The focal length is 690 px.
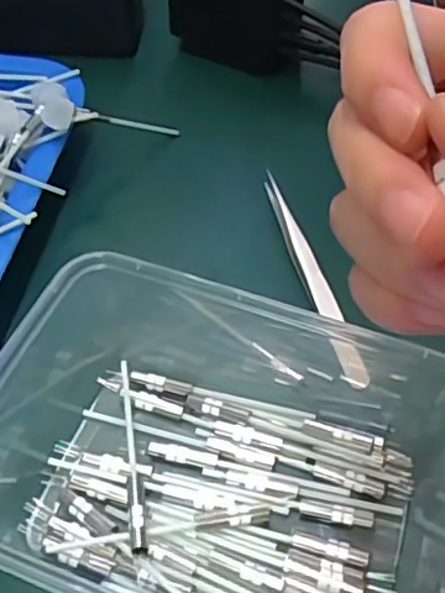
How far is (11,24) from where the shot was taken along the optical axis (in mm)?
449

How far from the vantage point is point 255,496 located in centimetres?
28.1

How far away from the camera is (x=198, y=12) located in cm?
43.2

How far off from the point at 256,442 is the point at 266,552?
1.64 inches

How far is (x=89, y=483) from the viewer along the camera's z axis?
28.6 centimetres

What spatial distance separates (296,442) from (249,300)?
66 mm

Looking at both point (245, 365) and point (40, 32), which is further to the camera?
point (40, 32)

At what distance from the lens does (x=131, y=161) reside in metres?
0.39

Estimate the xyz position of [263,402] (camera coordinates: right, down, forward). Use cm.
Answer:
(1.8, 4.4, 30.0)

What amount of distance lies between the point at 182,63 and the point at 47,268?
0.589 feet

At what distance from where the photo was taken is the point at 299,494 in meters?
0.28

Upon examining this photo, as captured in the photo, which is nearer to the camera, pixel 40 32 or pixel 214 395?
pixel 214 395

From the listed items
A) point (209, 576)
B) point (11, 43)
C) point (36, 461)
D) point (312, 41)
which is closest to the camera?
point (209, 576)

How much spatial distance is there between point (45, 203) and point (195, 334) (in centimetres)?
10.3

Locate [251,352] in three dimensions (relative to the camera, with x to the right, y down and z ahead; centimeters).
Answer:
(1.3, 2.4, 31.2)

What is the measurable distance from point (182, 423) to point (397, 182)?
0.669ft

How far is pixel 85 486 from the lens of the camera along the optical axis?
0.937ft

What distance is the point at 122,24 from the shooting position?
440 millimetres

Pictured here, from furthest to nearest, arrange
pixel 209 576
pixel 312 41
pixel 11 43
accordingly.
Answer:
pixel 11 43, pixel 312 41, pixel 209 576

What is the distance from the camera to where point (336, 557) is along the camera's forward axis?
0.27 m

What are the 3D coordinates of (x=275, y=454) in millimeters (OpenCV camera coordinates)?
(22, 63, 290)

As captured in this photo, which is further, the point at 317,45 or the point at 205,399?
the point at 317,45
